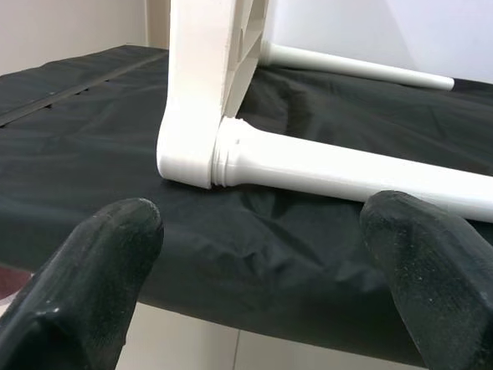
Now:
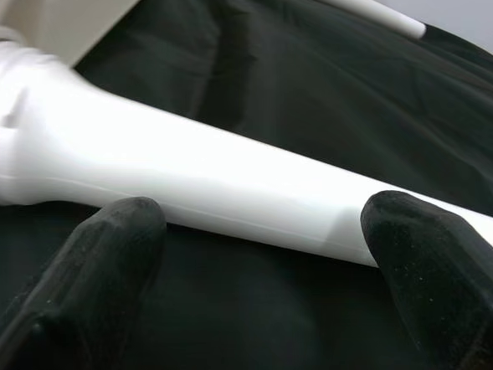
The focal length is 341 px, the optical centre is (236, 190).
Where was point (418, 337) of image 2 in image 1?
on the gripper
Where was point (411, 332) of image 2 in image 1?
on the gripper
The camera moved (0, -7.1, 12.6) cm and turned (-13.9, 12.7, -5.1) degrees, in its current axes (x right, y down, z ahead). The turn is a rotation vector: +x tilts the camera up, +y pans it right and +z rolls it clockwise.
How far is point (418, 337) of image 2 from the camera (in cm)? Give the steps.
In image 1: it moves with the camera, so can't triangulate
Estimated depth ≈ 7.5 cm
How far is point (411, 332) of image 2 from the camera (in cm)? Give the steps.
In image 1: it moves with the camera, so can't triangulate
Estimated depth ≈ 7.8 cm
